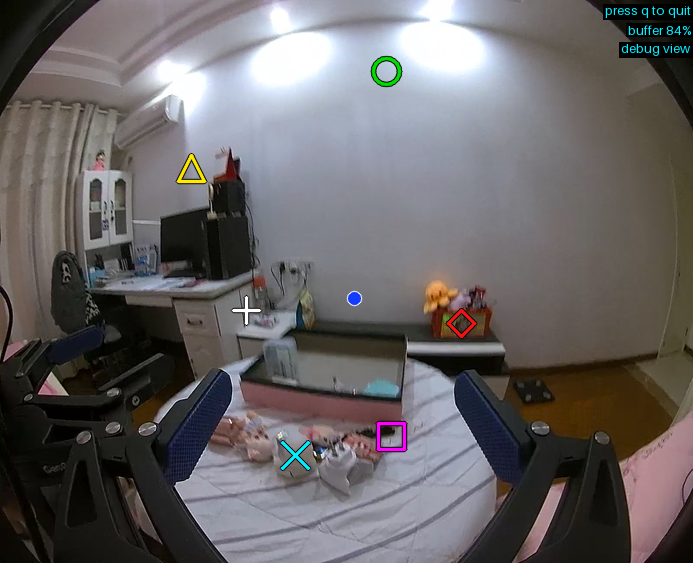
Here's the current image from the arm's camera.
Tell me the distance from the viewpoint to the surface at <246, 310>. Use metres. Roughly 1.50 m
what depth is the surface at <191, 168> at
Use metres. Roughly 1.61 m
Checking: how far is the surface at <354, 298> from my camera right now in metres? Roughly 1.60 m
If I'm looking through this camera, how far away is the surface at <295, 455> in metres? Roughly 0.26 m
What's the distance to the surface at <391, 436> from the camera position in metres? Roughly 0.34 m
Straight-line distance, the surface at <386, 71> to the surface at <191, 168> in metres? Roughly 1.52 m
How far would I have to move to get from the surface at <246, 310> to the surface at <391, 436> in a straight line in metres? Roughly 1.32 m
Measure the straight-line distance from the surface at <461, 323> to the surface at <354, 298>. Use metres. Roughly 0.64 m
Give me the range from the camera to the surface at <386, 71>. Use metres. Roughly 1.20 m
